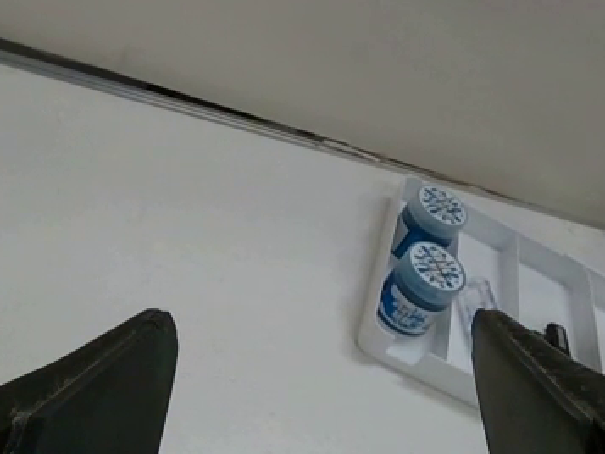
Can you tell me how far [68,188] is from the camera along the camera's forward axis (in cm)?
59.9

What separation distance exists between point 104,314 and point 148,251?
0.08 metres

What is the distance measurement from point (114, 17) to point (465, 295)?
465 millimetres

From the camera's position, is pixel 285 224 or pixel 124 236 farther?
pixel 285 224

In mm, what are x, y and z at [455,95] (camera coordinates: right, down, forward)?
(191, -164, 824)

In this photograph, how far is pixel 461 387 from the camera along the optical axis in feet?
1.97

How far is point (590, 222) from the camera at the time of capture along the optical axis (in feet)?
3.38

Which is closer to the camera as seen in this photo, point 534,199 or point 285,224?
point 285,224

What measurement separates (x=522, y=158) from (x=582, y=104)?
10.6cm

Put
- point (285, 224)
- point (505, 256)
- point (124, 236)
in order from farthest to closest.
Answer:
point (505, 256) > point (285, 224) > point (124, 236)

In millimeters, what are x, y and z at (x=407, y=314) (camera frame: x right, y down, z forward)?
(99, 82, 616)

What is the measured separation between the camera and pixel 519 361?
0.11 m

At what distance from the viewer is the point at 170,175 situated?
66.3 cm

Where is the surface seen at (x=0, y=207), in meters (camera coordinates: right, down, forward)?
(-0.244, -0.015, 0.554)

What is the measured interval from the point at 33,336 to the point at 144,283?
10.1 centimetres

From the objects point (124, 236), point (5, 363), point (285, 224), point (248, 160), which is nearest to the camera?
point (5, 363)

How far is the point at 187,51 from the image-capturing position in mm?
736

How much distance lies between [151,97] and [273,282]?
0.26 metres

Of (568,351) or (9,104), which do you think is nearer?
(9,104)

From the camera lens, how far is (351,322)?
626 millimetres

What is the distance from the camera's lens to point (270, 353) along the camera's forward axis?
561 millimetres

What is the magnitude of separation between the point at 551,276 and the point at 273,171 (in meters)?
0.37

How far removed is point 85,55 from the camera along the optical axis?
722 mm
